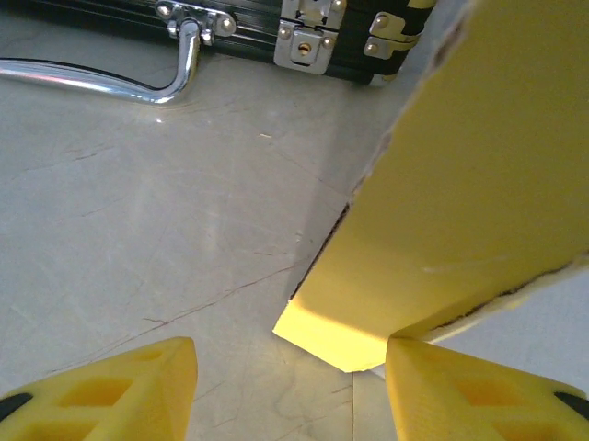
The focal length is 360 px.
- From the camera's viewpoint, is the surface at (156, 347) closer in than the chrome handle near (138, 86)? (Y/N)
= Y
- Distance of the paper box near (460, 184) from the lens? Measure in centimetres. Number only.
= 5.6
- Does the camera see the surface at (283, 130) at a greater distance than the surface at (93, 213)? (Y/N)
= Y
- How far apart, point to point, are the chrome handle near (138, 86) and the surface at (75, 107)? Measure in centimetres. Number only.
= 3.0
- How far away from the viewer does the surface at (135, 25) sit? Measure in centimetres. Number only.
= 17.2
- Which sits further from the lens, the surface at (75, 107) or the surface at (525, 286)?
= surface at (75, 107)
- Where along the depth axis is the surface at (243, 381), counting from the camera? Measure in centimetres. Number only.
= 12.3
